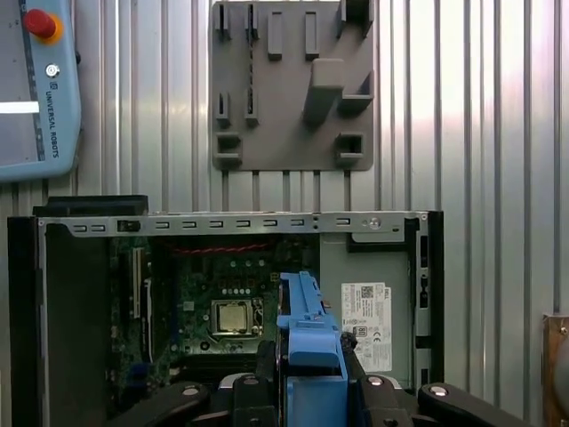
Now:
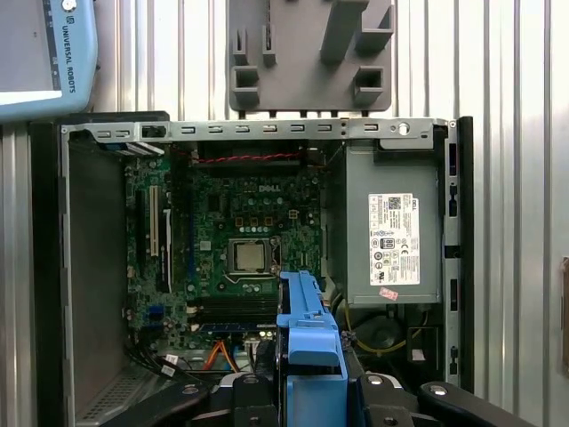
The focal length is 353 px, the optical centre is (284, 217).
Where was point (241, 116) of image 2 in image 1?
[224, 177]
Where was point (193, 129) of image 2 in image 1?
[167, 224]
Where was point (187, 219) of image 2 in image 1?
[169, 284]
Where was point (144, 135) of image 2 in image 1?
[119, 229]
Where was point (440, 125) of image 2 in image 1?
[411, 219]
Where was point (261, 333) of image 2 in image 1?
hidden
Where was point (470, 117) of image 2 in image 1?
[441, 212]
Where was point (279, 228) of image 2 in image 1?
[261, 289]
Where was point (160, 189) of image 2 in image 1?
[143, 253]
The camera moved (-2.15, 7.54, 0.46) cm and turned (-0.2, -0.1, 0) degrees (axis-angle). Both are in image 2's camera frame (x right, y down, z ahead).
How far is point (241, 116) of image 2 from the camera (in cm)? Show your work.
Same point in image 1: (224, 177)
Lens distortion: small
Without the rotation = (224, 177) rotated by (0.2, 0.1, 0) degrees = (225, 176)
Disparity in y = 176 − 116 = 60 px
Pixels from centre = 176 − 217 = -41 px
Depth = (focal length × move down − pixels from centre × move ahead) ÷ disparity = (353 × 7.54 − (-41) × 0.46) ÷ 60 = (2661.62 − (-18.86)) ÷ 60 = 2680.48 ÷ 60 = 44.7 cm
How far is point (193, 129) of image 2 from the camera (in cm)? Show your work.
Same point in image 1: (167, 224)
Lens distortion: small
Without the rotation = (167, 224) rotated by (0.2, 0.1, 0) degrees = (168, 223)
Disparity in y = 223 − 129 = 94 px
Pixels from centre = 223 − 217 = 6 px
Depth = (focal length × move down − pixels from centre × move ahead) ÷ disparity = (353 × 7.54 − 6 × 0.46) ÷ 94 = (2661.62 − 2.76) ÷ 94 = 2658.86 ÷ 94 = 28.3 cm
